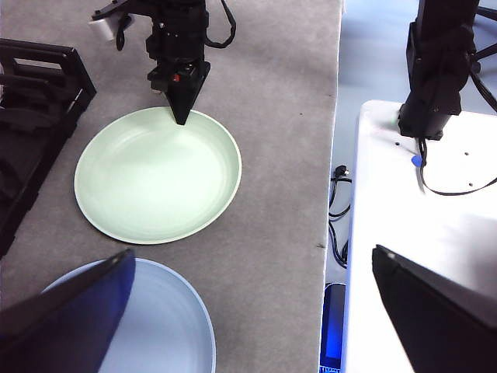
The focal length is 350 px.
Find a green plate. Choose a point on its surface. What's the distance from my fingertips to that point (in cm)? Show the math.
Where the fingertips would meet: pixel (254, 258), depth ≈ 13.3 cm
Green plate: pixel (156, 179), depth ≈ 45.0 cm
Ahead = object depth - fingertip depth = 45.0 - 13.3 = 31.7 cm
Right of the fingertips ≈ -12.5 cm
Down from the fingertips ≈ -3.7 cm
Distance = √(ahead² + right² + down²) = √(31.7² + (-12.5)² + (-3.7)²) = 34.3 cm
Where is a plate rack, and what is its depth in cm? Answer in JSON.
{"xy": [31, 102], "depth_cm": 48.4}
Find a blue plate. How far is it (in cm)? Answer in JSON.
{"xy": [167, 327], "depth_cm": 35.6}
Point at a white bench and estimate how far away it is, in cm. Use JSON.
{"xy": [419, 234], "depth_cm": 42.2}
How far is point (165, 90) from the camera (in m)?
0.454
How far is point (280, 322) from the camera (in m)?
0.366
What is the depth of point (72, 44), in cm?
58.0
